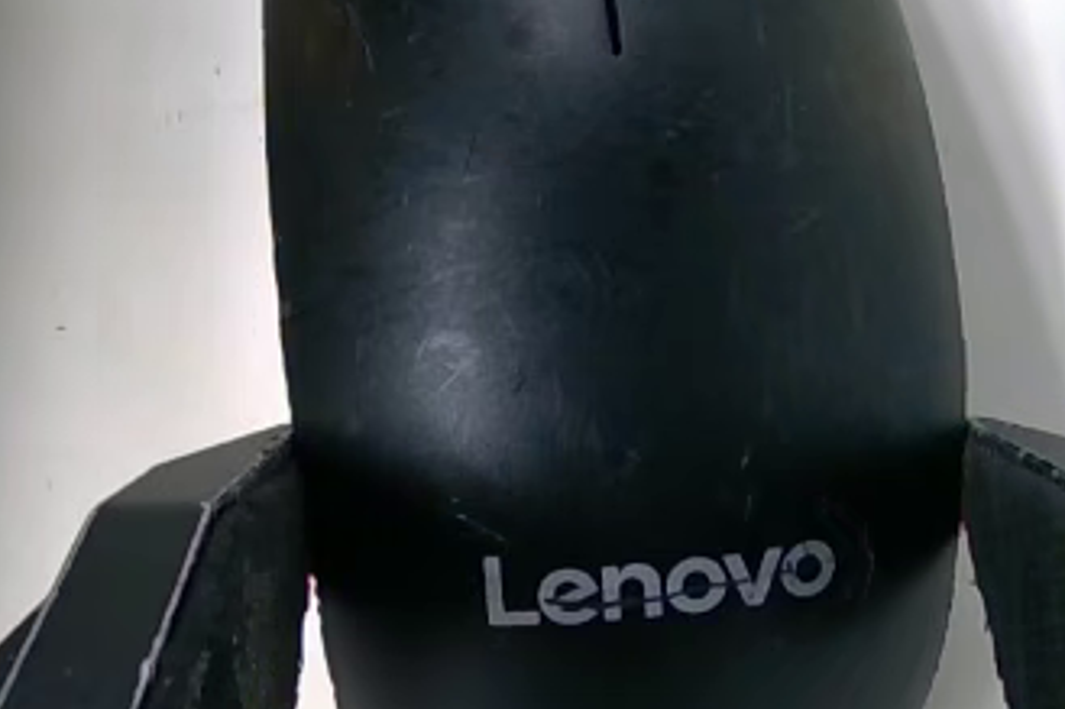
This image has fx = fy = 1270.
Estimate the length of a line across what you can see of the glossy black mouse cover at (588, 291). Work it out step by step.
Physical size ≈ 5.3 cm
Endpoints: (281, 330), (949, 246)
Size in pixels = √((949 − 281)² + (330 − 246)²) = 673 px
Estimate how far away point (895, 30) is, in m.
0.110
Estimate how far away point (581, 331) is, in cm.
8.8
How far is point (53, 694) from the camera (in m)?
0.061
